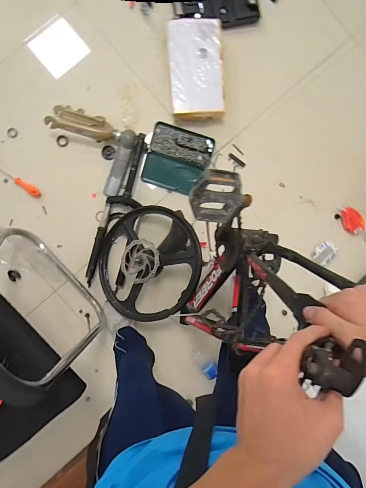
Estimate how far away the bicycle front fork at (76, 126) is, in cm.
117.0
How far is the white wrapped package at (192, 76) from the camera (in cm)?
119.7
